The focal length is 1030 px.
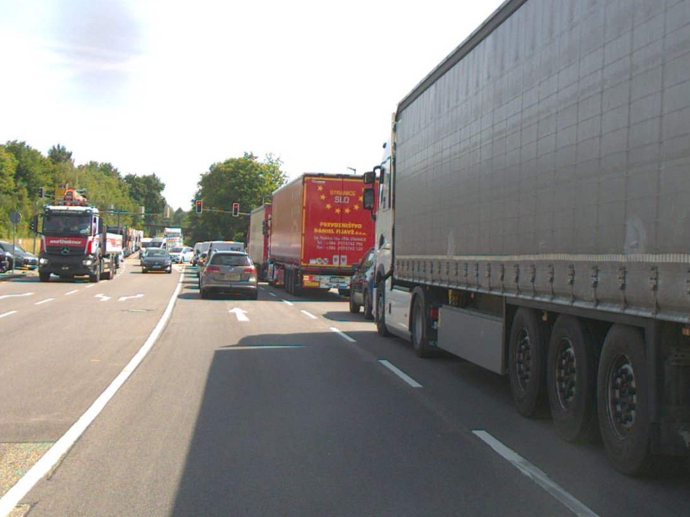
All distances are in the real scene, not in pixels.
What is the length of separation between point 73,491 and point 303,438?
95.0 inches

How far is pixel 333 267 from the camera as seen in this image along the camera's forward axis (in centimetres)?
3360

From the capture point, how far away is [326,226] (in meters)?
33.7

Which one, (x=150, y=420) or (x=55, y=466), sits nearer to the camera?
(x=55, y=466)

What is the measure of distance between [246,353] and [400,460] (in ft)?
26.5

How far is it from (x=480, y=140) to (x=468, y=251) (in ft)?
4.11

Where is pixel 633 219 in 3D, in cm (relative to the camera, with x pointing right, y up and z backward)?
(197, 26, -717)

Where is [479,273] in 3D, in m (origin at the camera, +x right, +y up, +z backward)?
(1.50, -0.16, -11.64)

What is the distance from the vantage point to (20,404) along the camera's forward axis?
10077mm

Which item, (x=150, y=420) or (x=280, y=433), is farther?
(x=150, y=420)

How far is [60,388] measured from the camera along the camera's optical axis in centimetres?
1140

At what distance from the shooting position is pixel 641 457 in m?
7.14

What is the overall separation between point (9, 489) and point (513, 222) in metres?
5.64

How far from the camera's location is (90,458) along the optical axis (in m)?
7.62

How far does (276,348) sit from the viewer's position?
1670 cm

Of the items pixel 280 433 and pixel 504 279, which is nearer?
pixel 280 433

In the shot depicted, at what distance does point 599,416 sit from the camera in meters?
8.25

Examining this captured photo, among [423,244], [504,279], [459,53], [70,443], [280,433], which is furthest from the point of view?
[423,244]

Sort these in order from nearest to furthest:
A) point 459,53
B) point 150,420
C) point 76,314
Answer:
point 150,420 → point 459,53 → point 76,314

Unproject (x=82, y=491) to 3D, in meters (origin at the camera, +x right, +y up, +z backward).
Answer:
(-1.70, -1.44, -6.60)

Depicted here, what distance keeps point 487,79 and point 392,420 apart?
4041 mm

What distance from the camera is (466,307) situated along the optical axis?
13.0m

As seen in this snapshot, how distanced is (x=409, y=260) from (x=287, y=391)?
5.45 metres
